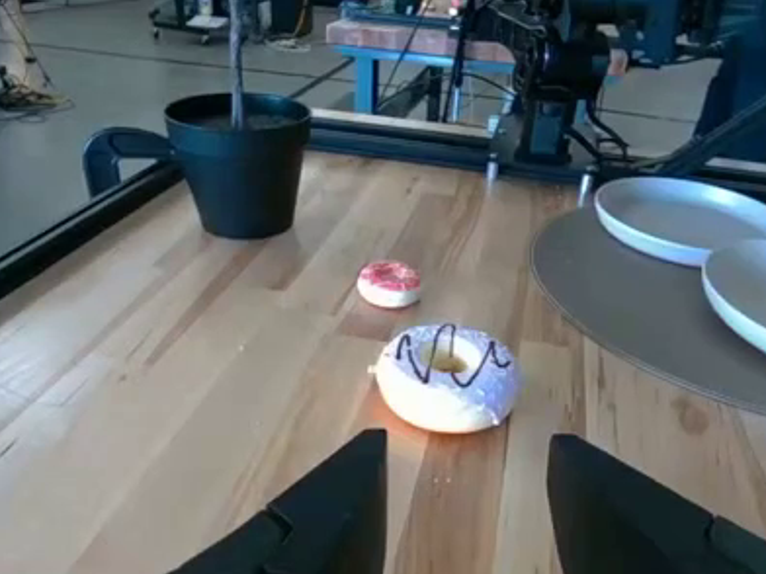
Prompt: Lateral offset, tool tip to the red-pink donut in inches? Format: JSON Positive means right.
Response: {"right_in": -1.6}

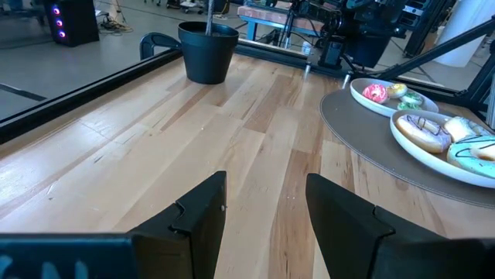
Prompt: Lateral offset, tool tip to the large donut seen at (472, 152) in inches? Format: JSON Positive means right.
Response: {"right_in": 12.2}

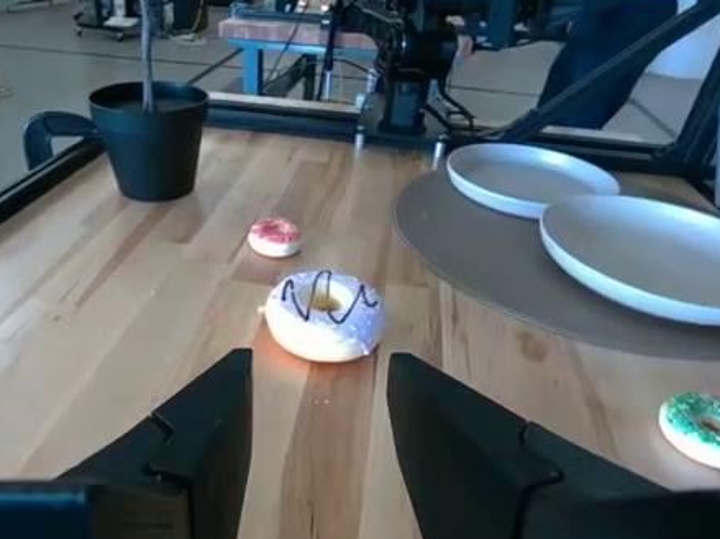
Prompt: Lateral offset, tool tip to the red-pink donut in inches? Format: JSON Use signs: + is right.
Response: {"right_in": -0.8}

